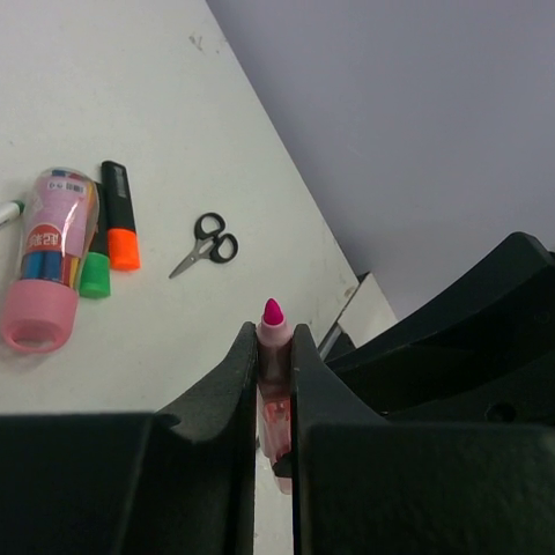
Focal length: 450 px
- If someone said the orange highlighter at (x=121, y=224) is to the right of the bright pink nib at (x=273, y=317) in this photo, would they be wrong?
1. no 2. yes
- 2
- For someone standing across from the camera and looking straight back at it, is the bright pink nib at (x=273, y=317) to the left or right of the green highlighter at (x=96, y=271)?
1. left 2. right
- 1
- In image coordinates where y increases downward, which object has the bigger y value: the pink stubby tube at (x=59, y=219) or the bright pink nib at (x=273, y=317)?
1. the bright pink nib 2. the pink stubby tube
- 1
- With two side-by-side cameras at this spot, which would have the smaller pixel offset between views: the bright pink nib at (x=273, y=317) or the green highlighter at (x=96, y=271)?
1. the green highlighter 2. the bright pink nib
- 1
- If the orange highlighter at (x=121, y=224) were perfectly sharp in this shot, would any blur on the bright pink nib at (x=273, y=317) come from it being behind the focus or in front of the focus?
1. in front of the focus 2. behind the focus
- 1
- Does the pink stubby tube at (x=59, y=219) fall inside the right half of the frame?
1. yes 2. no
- 2
